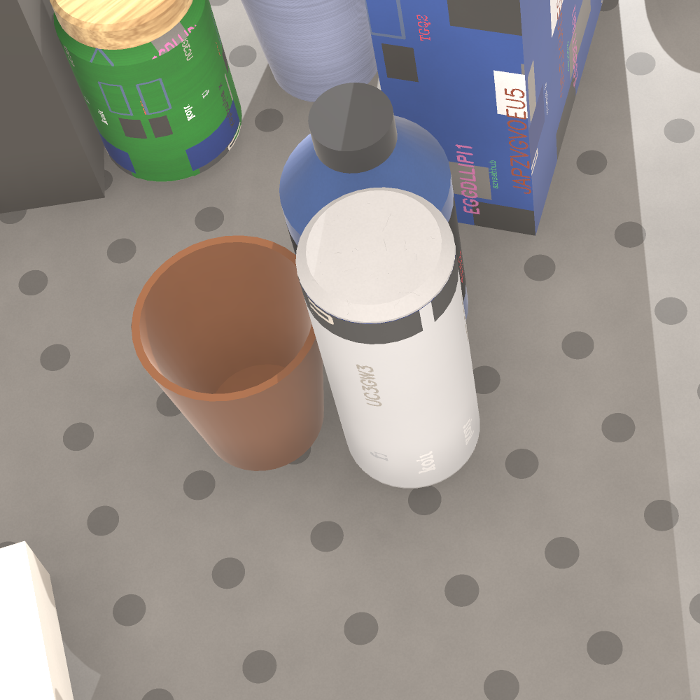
Which is closer to the camera if you compare the can seen at (392, 333) and the cup seen at (234, 344)?
a) the can
b) the cup
a) the can

From the camera's point of view, which is nearer: pixel (33, 191) or pixel (433, 181)?
a) pixel (433, 181)
b) pixel (33, 191)
a) pixel (433, 181)

What's the camera depth reading for pixel (671, 264)?
a) 69.8cm
b) 33.5cm
a) 69.8cm

Of the two, pixel (439, 305) and pixel (301, 517), which is closest to the camera?
a) pixel (439, 305)
b) pixel (301, 517)
a) pixel (439, 305)

Give the depth of pixel (100, 187) relative to the camera.
a) 143.3cm
b) 74.7cm
b) 74.7cm

What is the distance between the camera and pixel (451, 474)?
a) 141.1cm
b) 647.5cm
c) 65.8cm
d) 302.2cm
c) 65.8cm

